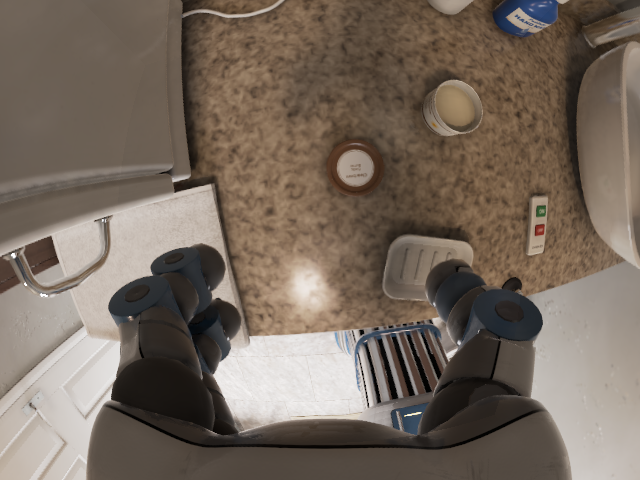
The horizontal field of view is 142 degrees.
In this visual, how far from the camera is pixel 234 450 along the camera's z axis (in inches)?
1.06

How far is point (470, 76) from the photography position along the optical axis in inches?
10.25

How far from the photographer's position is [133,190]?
0.187 m

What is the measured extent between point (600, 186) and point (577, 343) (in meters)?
0.799

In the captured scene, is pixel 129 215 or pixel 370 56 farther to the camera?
pixel 129 215

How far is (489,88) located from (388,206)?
23.2 cm

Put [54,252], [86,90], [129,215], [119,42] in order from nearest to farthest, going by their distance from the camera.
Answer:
[86,90]
[119,42]
[129,215]
[54,252]

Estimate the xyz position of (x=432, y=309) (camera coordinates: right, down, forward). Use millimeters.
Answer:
(170, 105, 355)

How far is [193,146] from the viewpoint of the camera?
303mm

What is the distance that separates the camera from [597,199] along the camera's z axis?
223 mm

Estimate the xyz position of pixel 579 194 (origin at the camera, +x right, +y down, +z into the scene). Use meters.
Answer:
(0.464, -0.081, 0.290)

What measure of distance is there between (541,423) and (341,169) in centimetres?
29.8

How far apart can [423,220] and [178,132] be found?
1.084ft

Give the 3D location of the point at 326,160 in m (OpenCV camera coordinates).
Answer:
(0.008, -0.097, 0.304)

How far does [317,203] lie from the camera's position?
12.56 inches

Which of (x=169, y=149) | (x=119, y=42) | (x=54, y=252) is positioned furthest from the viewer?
(x=54, y=252)

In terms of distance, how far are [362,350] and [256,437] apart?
808mm

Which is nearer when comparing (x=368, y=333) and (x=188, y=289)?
(x=188, y=289)

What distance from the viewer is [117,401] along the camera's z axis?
0.034 meters

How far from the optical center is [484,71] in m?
0.255

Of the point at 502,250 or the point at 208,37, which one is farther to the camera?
the point at 502,250

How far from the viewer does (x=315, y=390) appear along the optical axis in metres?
1.513

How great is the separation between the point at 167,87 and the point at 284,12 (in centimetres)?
18.1
